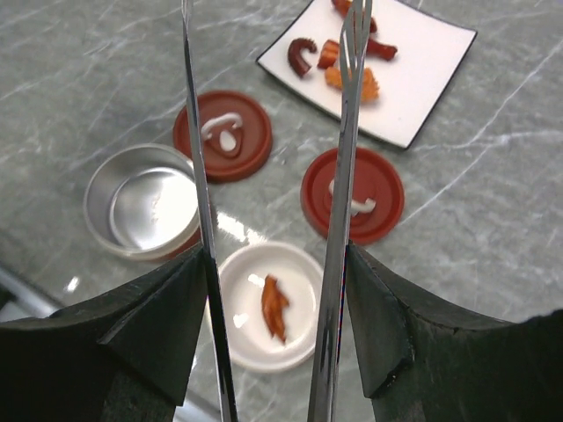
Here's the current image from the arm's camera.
In camera coordinates, the round white container at pixel 303,277 has a depth of 35 centimetres.
The 3D distance between the red lid at pixel 378,211 and the white plate at pixel 422,79 comes to 19 centimetres.
From where the picture was taken, the food at pixel 295,57 is about 43 centimetres away.
